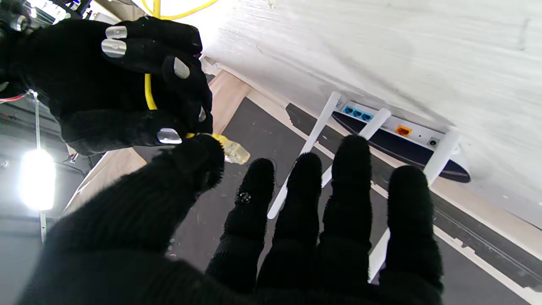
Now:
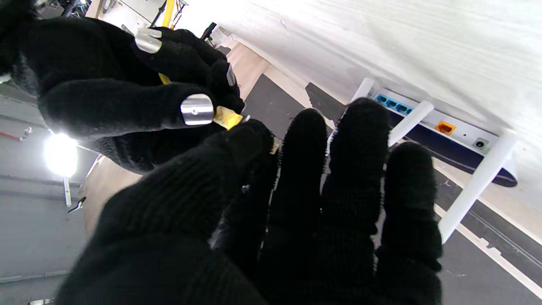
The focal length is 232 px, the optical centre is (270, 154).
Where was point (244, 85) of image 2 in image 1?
[228, 108]
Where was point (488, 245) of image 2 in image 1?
[462, 245]
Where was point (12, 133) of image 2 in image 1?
out of view
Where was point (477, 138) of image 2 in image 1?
[430, 137]
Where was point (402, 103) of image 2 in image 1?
[366, 112]
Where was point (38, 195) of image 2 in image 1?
[11, 232]
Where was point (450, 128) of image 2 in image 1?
[408, 131]
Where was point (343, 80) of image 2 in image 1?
[315, 96]
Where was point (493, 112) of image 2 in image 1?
[437, 112]
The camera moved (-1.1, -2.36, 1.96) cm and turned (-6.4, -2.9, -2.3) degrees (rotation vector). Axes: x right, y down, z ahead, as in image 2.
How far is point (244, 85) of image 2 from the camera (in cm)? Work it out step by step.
Match in image 1: (228, 108)
Lens distortion: small
Corrected for the turn = (228, 108) rotated by (6.4, 2.9, 2.3) degrees = (241, 79)
Parallax in y = 79 - 85 = -6 px, too small to triangulate
Estimated depth ≈ 71.8 cm
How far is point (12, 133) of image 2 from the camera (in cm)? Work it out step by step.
Match in image 1: out of view, so can't triangulate
Estimated depth ≈ 241.4 cm
